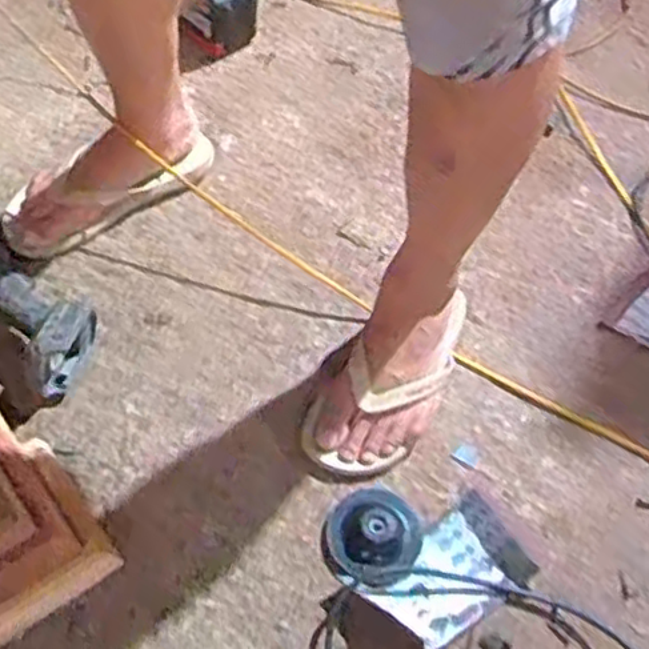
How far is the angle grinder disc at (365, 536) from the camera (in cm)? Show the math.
Opposite edges: (321, 536), (422, 536)
Real size ≈ 9.4 cm
Size in pixels = 422 − 321 = 101 px
Focal length ≈ 820 px
Depth = focal length × real size / size in pixels = 820 × 9.4 / 101 = 76.3 cm
